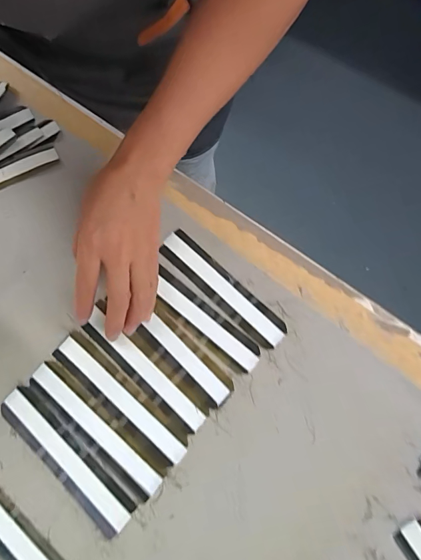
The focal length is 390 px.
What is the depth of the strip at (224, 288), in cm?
37.5
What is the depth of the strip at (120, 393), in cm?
34.5
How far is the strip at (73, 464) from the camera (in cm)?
33.2
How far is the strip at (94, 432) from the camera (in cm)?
33.9
